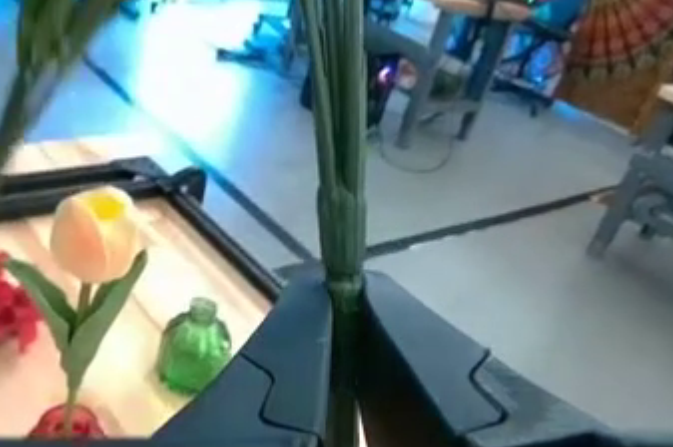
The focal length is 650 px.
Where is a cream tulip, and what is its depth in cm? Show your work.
Location: (98, 242)
Endpoints: (49, 245), (138, 228)
Span in pixels = √((138 - 49)² + (245 - 228)²) = 91 px
Actual span ≈ 3.5 cm
Depth = focal length × actual span / span in pixels = 650 × 3.5 / 91 = 25.0 cm
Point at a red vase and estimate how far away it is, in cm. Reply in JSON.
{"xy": [84, 424], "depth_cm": 38.5}
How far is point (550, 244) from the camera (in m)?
3.069
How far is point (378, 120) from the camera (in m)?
3.757
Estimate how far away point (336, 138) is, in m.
0.092
